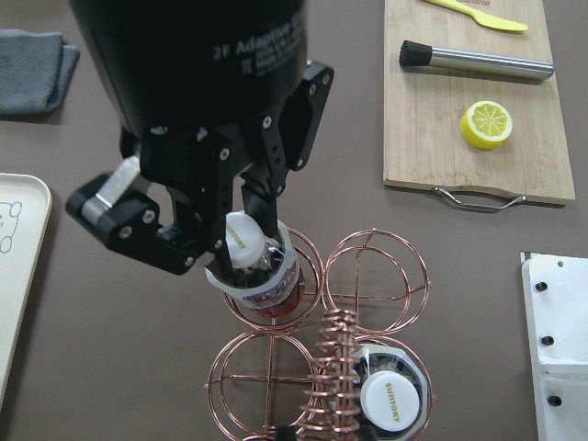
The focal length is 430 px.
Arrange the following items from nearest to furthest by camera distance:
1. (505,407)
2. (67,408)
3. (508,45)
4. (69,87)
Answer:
(67,408) → (505,407) → (69,87) → (508,45)

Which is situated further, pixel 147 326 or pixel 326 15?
pixel 326 15

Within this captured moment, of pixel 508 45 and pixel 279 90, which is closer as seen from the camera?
pixel 279 90

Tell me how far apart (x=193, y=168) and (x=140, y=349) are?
308 millimetres

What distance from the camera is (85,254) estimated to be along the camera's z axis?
18.33 inches

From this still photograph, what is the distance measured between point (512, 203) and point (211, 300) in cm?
37.6

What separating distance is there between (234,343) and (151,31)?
364 millimetres

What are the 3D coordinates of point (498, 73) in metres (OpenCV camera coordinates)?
(0.277, -0.202, 0.579)

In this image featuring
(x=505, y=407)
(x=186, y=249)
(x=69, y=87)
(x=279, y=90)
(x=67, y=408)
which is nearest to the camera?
(x=279, y=90)

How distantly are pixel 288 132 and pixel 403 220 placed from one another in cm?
29.1

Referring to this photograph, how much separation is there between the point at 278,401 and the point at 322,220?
0.665 feet

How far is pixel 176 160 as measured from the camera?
191mm

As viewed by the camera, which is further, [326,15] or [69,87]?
[326,15]

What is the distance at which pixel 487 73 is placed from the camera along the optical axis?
579 mm

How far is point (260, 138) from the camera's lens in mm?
216

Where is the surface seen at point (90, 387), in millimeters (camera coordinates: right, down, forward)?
(-202, 163, 423)

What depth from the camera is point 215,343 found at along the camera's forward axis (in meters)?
0.446

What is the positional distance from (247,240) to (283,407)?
224 mm

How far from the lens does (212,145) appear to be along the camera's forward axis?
19.1 centimetres

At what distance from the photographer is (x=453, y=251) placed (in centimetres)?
50.1

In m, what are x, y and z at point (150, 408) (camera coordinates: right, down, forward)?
(-0.142, 0.183, 0.421)

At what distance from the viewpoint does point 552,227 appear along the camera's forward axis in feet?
1.711

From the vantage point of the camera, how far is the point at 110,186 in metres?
0.199
